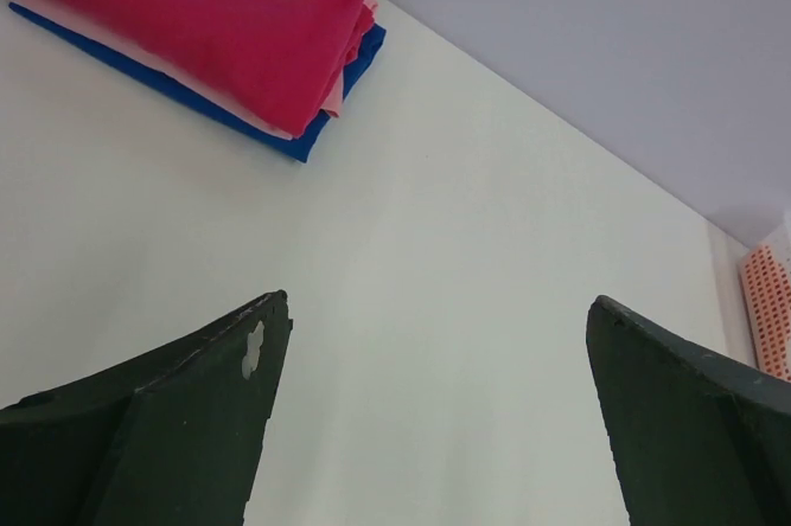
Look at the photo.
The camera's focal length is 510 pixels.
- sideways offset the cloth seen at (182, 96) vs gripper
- left: 198 millimeters
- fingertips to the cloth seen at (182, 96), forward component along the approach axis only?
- 263 millimeters
